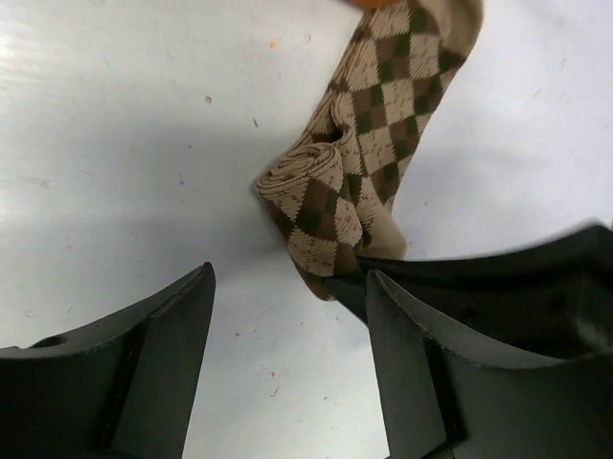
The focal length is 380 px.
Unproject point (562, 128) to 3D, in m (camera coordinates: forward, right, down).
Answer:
(0.373, 0.259, -0.104)

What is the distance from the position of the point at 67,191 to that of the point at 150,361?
0.099 metres

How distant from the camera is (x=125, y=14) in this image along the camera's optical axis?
146 mm

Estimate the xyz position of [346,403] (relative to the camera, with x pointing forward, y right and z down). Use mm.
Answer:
(287, 32, 132)

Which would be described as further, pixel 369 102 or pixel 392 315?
pixel 369 102

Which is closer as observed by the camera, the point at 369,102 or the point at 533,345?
the point at 533,345

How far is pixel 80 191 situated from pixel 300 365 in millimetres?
168

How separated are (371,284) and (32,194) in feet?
0.444

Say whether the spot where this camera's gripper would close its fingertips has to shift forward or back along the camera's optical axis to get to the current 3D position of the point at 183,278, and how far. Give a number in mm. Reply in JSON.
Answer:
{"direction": "back", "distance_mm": 23}

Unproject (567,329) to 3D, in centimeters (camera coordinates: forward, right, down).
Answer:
(10.9, 7.7, 2.9)

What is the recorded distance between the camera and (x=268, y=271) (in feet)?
0.708

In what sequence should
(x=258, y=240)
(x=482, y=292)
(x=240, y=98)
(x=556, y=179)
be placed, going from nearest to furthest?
(x=482, y=292) → (x=240, y=98) → (x=258, y=240) → (x=556, y=179)

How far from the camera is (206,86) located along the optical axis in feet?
0.560

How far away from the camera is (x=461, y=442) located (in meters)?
0.066

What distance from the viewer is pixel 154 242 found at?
175 millimetres

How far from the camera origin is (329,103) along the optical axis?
0.205 metres

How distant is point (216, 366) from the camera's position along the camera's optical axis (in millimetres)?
212

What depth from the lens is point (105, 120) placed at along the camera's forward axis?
0.497 ft

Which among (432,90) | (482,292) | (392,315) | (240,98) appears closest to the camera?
(392,315)

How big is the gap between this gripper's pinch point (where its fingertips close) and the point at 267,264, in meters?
0.067

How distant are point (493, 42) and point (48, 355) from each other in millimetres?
328

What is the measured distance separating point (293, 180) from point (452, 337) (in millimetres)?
111

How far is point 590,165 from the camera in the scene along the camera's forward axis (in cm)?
43.4

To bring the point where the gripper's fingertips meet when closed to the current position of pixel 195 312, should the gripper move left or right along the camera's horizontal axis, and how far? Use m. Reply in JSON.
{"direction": "left", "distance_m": 0.030}

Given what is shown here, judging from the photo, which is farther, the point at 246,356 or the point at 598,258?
the point at 246,356

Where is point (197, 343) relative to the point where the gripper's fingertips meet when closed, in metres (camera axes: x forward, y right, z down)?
(-0.024, -0.030, 0.020)

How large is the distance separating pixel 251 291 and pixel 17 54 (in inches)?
5.71
